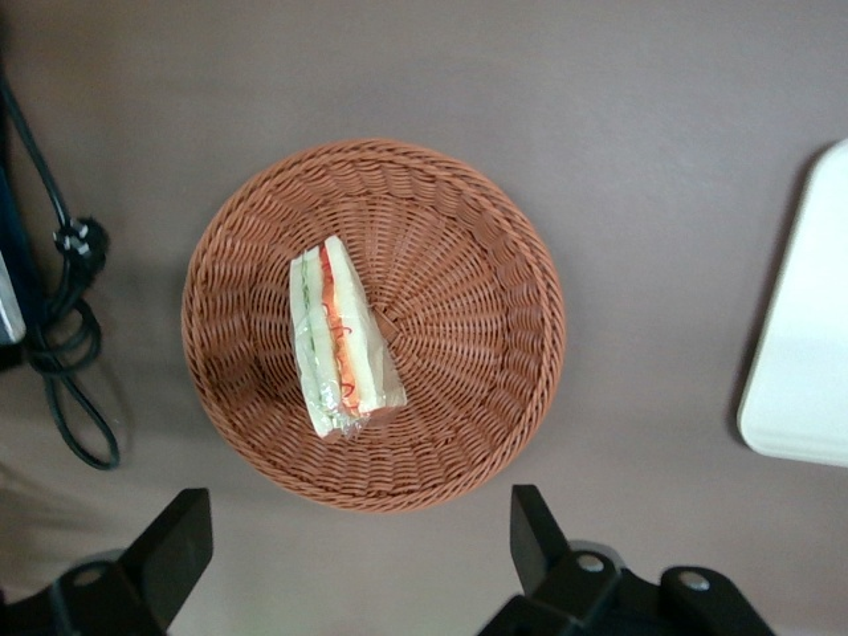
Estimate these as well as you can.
Q: Is the basket located at (463, 318) less than 50 cm wide from edge to edge? Yes or no?
A: yes
Q: Going from the basket located at (463, 318) to the sandwich located at (338, 338), what are the camera-frame left/right, up/down and forward/back distances? Give it in centimeters.
A: left: 9.0, then down: 1.4, then back: 7.0
